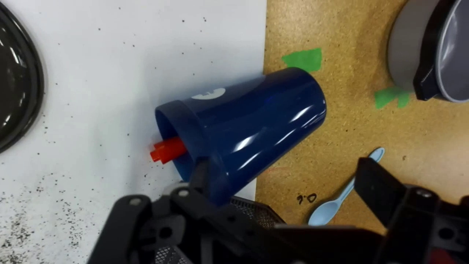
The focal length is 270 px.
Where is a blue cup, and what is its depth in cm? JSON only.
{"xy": [249, 120], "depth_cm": 17.8}
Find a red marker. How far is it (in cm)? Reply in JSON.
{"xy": [168, 149], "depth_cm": 19.9}
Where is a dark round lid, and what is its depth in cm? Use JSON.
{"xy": [18, 80], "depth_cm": 16.6}
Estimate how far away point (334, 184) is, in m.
0.336
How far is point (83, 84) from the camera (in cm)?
18.9
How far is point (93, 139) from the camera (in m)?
0.203
